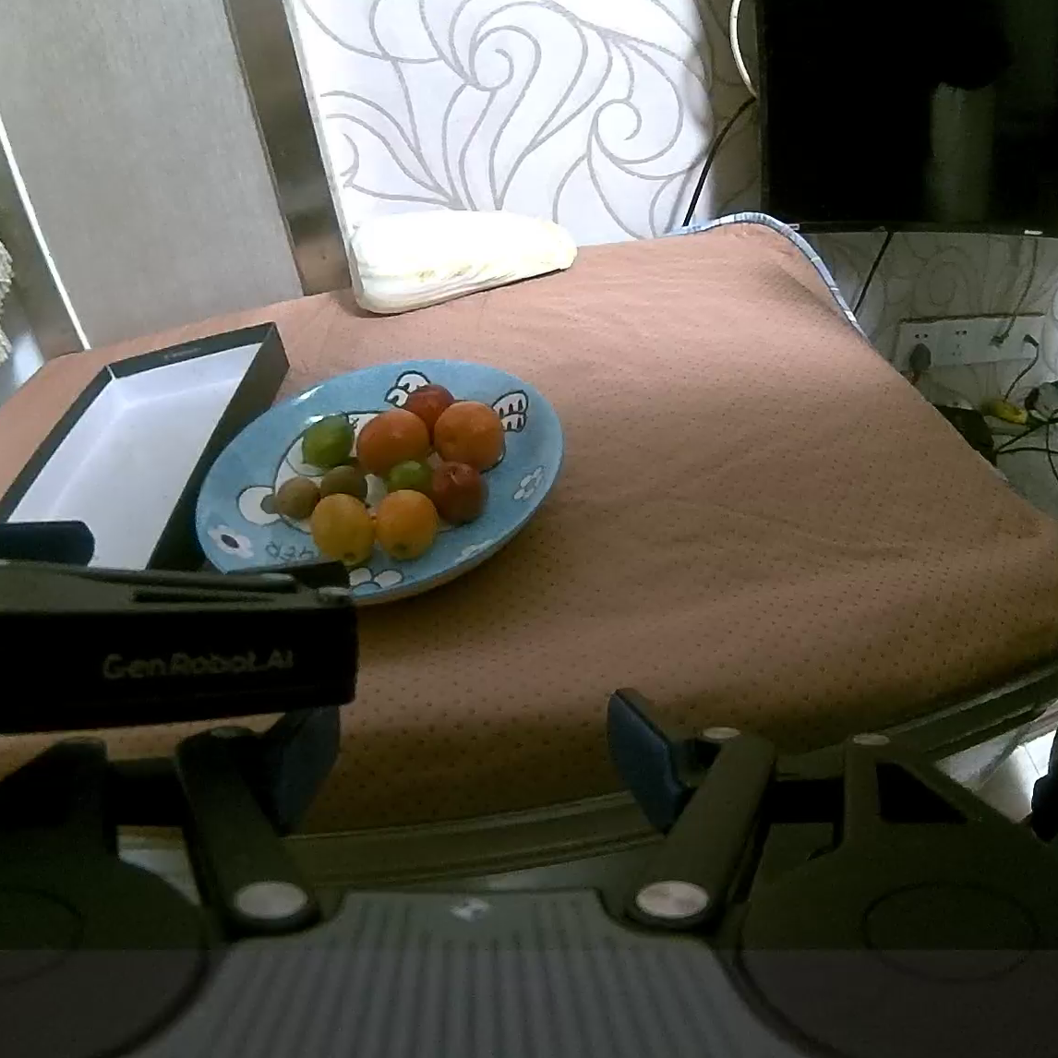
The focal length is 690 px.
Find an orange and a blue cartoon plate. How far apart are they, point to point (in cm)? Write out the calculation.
Orange: at (470, 432), depth ≈ 36.5 cm
Blue cartoon plate: at (239, 532), depth ≈ 36.7 cm
Offset across the image ≈ 13.9 cm
Depth offset = 36.7 - 36.5 = 0.2 cm
Straight-line distance = sqrt(offset across the image^2 + depth offset^2) = sqrt(13.9^2 + 0.2^2) = 13.9 cm
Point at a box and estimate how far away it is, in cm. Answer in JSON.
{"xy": [126, 461], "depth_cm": 47.5}
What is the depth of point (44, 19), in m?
0.438
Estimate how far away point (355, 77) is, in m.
0.587
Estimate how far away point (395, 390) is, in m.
0.436
